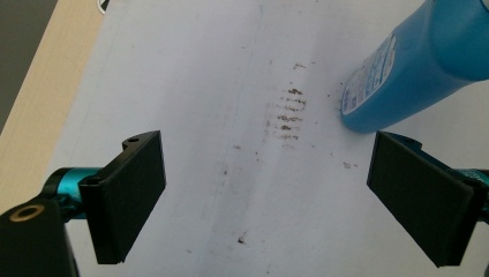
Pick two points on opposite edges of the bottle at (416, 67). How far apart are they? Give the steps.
Real span ≈ 6.4 cm
Edges: (397, 27), (433, 103)
Span in the image = √((433 − 397)² + (103 − 27)²) = 84 px
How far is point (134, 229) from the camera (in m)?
0.081
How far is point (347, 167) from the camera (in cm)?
28.1
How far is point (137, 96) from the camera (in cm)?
30.5
